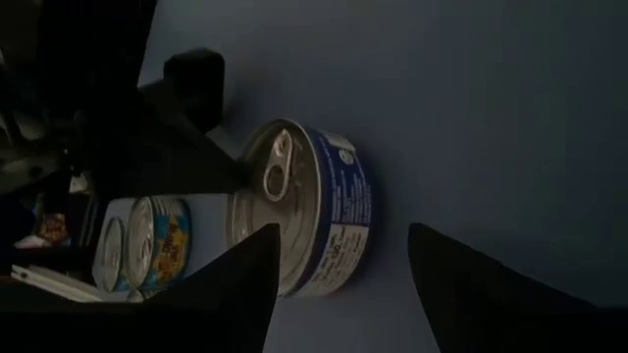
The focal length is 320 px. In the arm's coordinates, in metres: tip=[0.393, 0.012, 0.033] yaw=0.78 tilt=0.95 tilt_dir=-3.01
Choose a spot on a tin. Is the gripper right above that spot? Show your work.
Tin: pixel (309, 221)
Where the gripper would land: (413, 231)
Offset right in the picture ≈ -0.025 m
Offset up in the picture ≈ 0.005 m
Picture right, in the arm's axes = (cos(yaw), sin(yaw)) = (cos(0.78), sin(0.78)) = (0.711, 0.703)
Picture up, in the arm's axes = (-sin(yaw), cos(yaw)) = (-0.703, 0.711)
Move = offset right × picture right + offset up × picture up = -0.025 × (0.711, 0.703) + 0.005 × (-0.703, 0.711) = (-0.021, -0.014) m
Target = tip + move = (0.393, 0.012) + (-0.021, -0.014) = (0.372, -0.002) m
Distance to move = √((-0.021)² + (-0.014)²) = 0.025 m
Lined up (within 0.02 m)? 0.025 ≥ 0.02, so no
